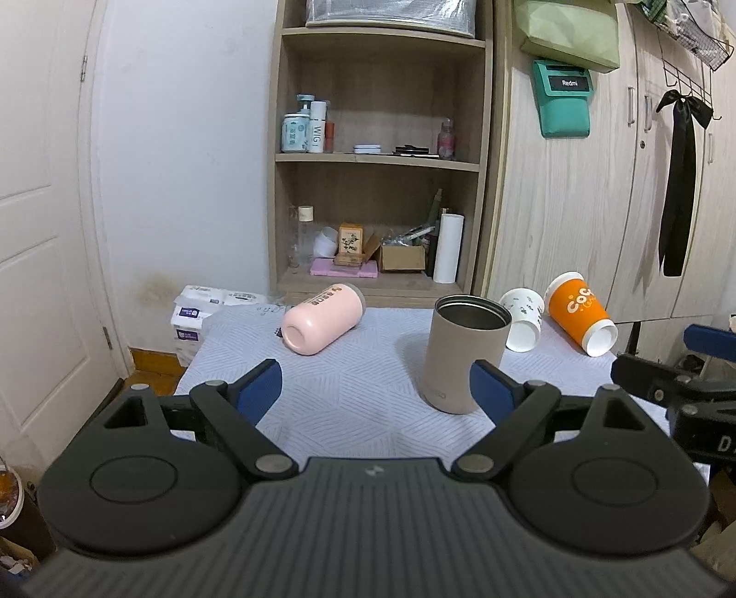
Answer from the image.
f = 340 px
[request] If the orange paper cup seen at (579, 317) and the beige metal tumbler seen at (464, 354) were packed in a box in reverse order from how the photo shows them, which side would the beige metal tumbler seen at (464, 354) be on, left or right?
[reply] Right
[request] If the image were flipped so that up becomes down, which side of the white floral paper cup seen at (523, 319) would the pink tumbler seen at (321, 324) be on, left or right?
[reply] Left
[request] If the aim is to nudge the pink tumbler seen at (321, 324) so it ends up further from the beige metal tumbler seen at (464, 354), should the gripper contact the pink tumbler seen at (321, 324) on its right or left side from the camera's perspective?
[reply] Right
